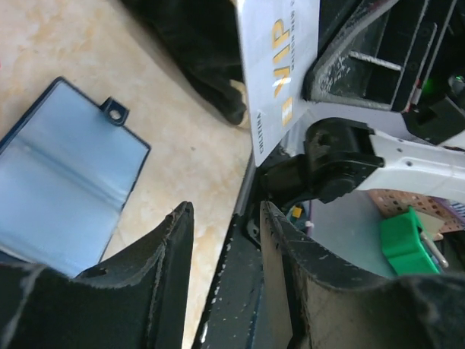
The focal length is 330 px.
Tell the distance of the fingers tips to the thin card.
[1] 21.3cm [2] 13.4cm [3] 33.6cm [4] 8.5cm

[4]

